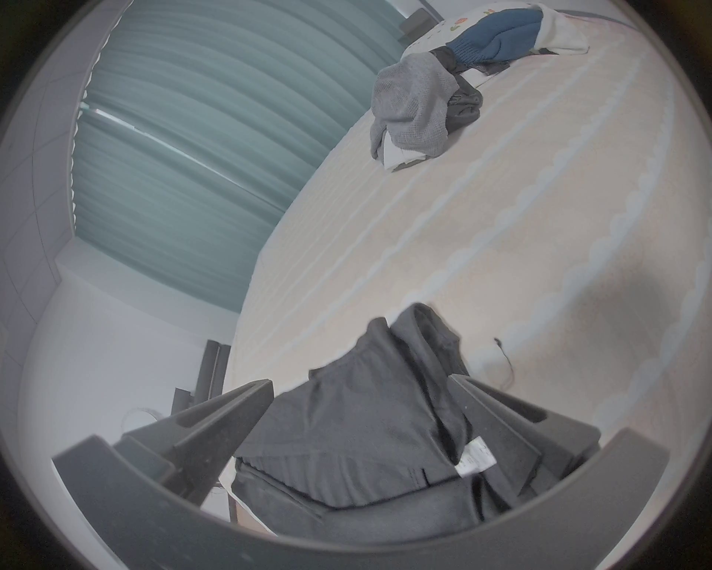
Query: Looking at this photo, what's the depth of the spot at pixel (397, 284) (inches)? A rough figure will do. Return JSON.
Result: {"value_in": 8}
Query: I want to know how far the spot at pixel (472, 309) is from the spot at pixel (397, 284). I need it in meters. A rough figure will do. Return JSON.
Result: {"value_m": 0.08}
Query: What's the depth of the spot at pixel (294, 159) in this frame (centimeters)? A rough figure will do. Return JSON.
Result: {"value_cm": 117}
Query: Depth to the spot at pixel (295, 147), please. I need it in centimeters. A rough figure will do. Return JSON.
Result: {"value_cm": 112}
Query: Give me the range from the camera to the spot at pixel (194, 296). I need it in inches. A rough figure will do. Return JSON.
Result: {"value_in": 76}
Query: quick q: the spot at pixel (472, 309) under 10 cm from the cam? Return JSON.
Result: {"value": false}
